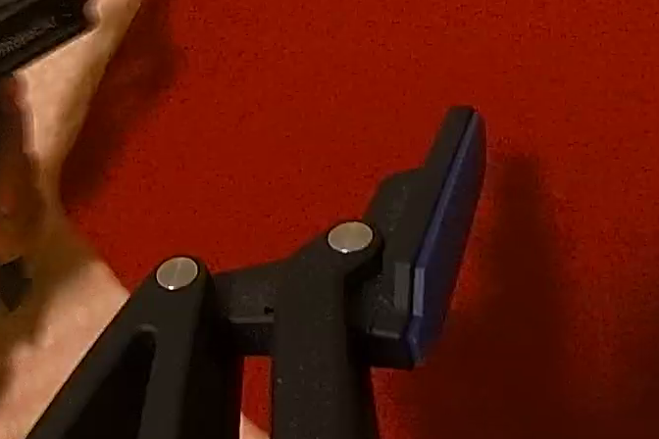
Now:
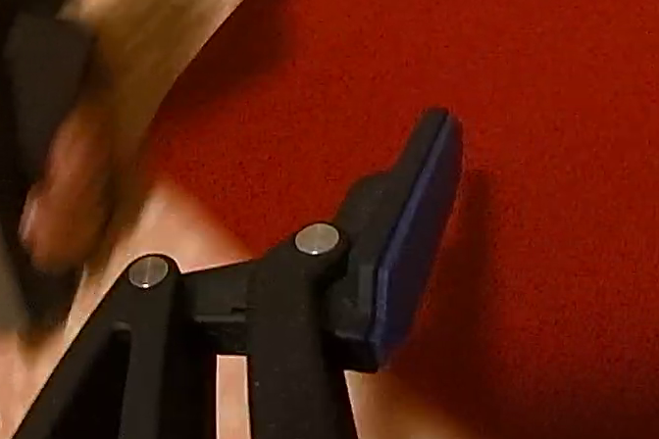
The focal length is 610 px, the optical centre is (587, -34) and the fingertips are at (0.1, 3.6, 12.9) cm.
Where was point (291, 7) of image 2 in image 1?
[157, 52]
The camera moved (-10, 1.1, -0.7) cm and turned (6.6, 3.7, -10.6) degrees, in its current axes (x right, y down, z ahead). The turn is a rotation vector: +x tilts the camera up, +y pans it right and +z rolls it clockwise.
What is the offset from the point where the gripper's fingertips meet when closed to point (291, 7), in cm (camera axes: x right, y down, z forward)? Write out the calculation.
Match in image 1: (157, 52)
Lens distortion: too large to triangulate
Depth by eye ≈ 18.9 cm
Right of the camera ≈ -10.0 cm
Down from the camera ≈ 1.4 cm
From the fingertips = (right, down, depth) - fingertips = (-10.0, 1.4, 18.9) - (0.1, 3.6, 12.9) = (-10.1, -2.2, 6.0) cm
Between the fingers? no
